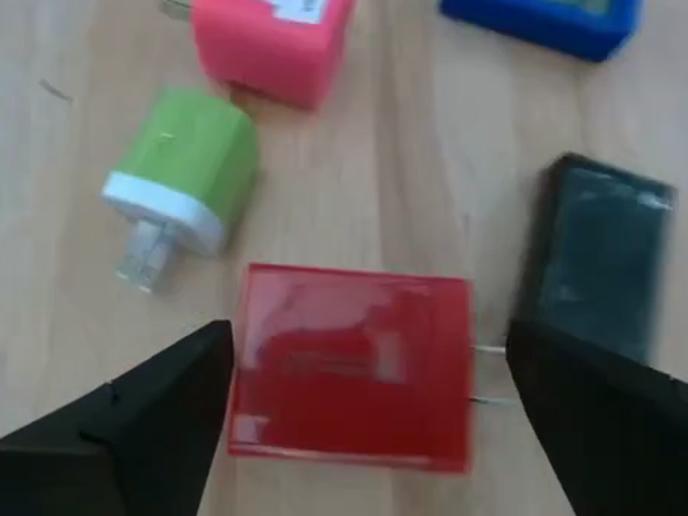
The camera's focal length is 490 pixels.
Question: Exchanging the green plug cube @ column 182, row 167 with the flat red block @ column 352, row 368, does the green plug cube @ column 182, row 167 travel toward the image's right or left side?
Answer: right

Question: Suppose a straight sweep across the picture passes the flat red block @ column 352, row 368 and then the green plug cube @ column 182, row 167. Does it end on the right or left side?
Answer: left

